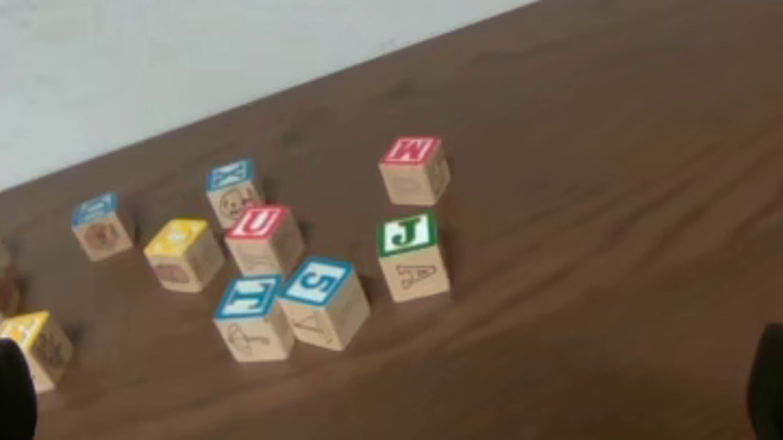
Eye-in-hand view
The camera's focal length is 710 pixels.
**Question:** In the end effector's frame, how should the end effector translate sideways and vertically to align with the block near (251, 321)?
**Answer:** Left 6cm, then down 14cm

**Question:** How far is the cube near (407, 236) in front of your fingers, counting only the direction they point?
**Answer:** 23cm

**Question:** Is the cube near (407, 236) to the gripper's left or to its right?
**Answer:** Right

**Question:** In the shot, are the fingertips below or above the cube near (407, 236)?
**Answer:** Below

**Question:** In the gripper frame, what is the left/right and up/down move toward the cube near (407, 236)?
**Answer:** Right 1cm, then down 12cm

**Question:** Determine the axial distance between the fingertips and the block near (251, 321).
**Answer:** 20cm

